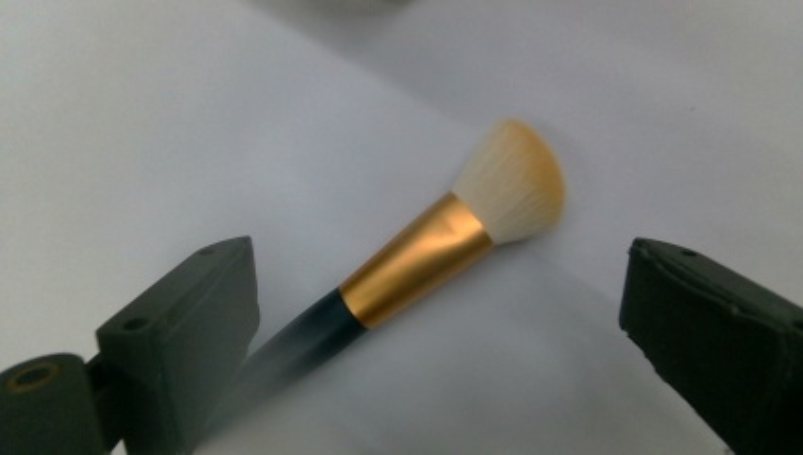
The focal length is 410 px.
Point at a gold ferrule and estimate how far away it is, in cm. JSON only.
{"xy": [438, 245], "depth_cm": 12.0}
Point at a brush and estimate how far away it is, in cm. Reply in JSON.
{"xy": [500, 207], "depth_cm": 11.7}
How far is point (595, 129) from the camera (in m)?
0.13
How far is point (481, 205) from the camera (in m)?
0.12
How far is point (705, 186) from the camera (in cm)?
12.5
